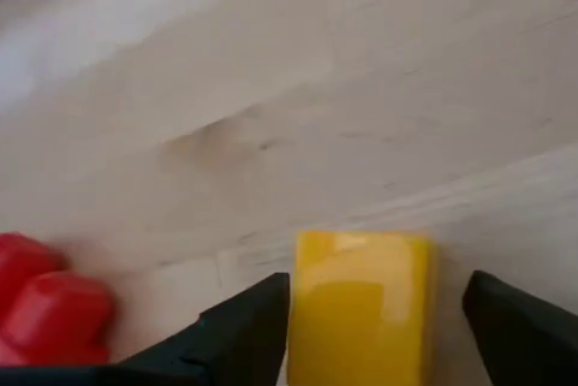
Query: If the yellow block at pixel x=361, y=309 were pushed straight toward the red block at pixel x=28, y=306, which way would it move from the camera's view, left or right?
Result: left
Query: In the camera's view, which direction should the gripper travel to reach the red block at pixel x=28, y=306, right or left?
Result: left
